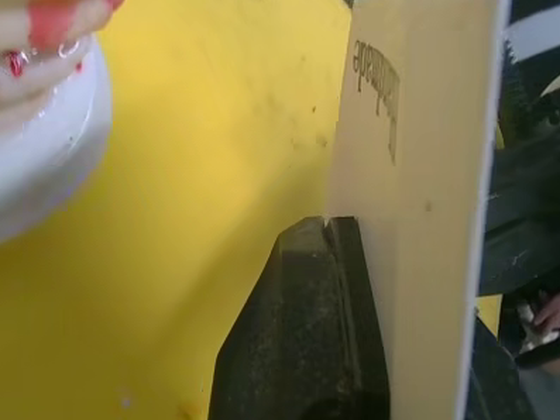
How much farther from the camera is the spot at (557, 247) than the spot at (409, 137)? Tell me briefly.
by 76 mm
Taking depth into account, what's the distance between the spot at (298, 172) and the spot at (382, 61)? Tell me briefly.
approx 162 mm
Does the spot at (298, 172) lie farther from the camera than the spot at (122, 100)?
yes
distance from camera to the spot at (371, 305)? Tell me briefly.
The depth is 64 mm.
